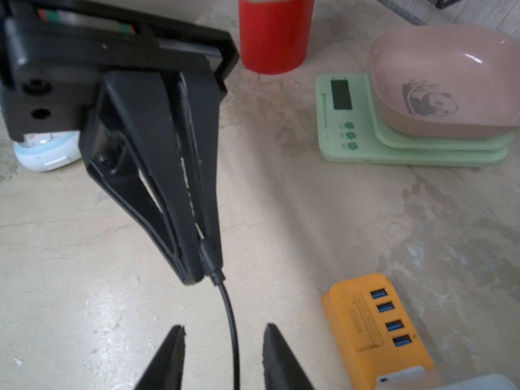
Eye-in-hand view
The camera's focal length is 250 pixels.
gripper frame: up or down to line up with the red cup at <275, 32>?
up
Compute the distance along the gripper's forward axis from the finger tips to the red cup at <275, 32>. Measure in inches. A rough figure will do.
~13 inches
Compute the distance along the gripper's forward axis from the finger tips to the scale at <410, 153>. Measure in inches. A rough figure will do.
~8 inches
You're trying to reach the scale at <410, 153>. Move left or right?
right
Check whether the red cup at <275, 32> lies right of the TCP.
yes
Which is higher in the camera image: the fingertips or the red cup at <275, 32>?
the red cup at <275, 32>
